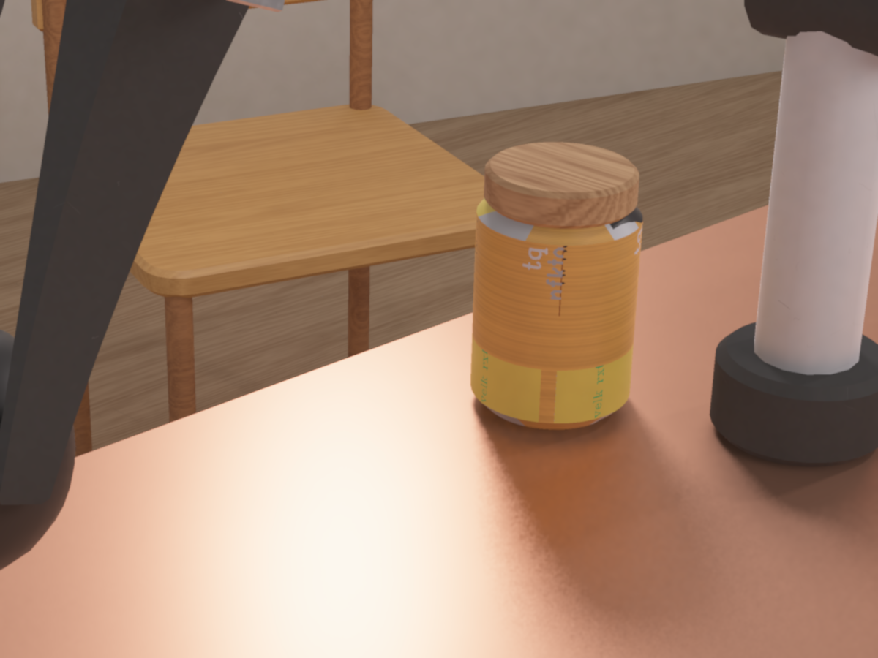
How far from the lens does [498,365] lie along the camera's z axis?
771 millimetres

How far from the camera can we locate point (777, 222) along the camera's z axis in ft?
2.422

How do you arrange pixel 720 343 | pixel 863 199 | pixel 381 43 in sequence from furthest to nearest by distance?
pixel 381 43
pixel 720 343
pixel 863 199

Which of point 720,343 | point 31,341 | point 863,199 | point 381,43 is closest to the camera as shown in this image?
point 31,341

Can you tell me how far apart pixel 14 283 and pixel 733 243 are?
2.194 m

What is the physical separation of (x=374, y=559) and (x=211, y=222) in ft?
4.515

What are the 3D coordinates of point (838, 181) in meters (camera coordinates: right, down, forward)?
(0.149, -0.055, 0.719)

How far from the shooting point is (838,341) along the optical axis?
74.8cm

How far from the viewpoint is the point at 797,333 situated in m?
0.747

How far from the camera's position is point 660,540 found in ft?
2.310

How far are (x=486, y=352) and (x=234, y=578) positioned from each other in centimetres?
15.7

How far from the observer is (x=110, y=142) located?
0.344m

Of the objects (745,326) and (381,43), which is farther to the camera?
(381,43)

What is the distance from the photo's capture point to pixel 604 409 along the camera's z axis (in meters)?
0.777

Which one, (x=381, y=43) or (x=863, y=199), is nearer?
(x=863, y=199)

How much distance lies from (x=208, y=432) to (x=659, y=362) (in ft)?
0.663

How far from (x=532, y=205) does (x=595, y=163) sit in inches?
1.65

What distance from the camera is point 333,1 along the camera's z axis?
11.673ft

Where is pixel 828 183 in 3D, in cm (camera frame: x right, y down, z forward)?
(14.5, -5.4, 71.9)

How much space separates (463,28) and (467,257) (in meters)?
0.731

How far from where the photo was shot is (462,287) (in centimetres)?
303.3

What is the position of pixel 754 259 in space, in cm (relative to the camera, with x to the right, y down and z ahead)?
(15.5, -3.4, 94.6)

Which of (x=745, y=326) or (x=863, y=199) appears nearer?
(x=863, y=199)
